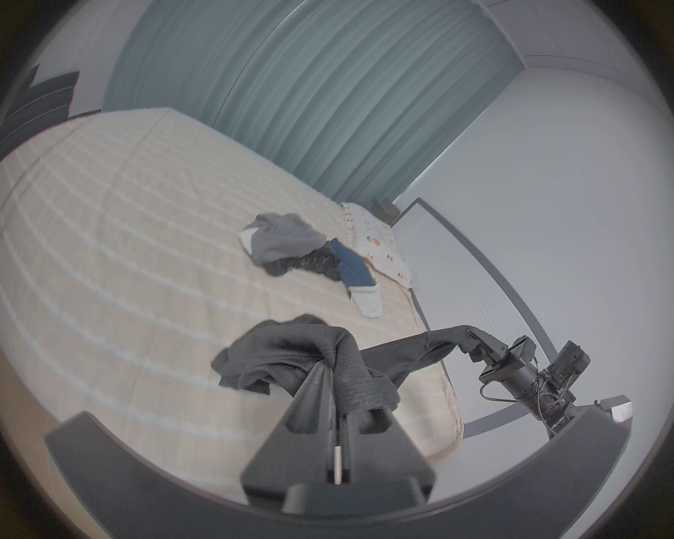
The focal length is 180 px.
Is it pixel (x=178, y=271) or pixel (x=461, y=160) that's closer to the camera?
[a] pixel (x=178, y=271) [b] pixel (x=461, y=160)
Answer: a
Looking at this photo, would you say pixel (x=330, y=278) is nearer to the camera than pixel (x=403, y=250)?
[a] Yes [b] No
Answer: a
Which of pixel (x=457, y=404) and pixel (x=189, y=218) is at the greater distance from the camera?
[a] pixel (x=457, y=404) [b] pixel (x=189, y=218)
Answer: a
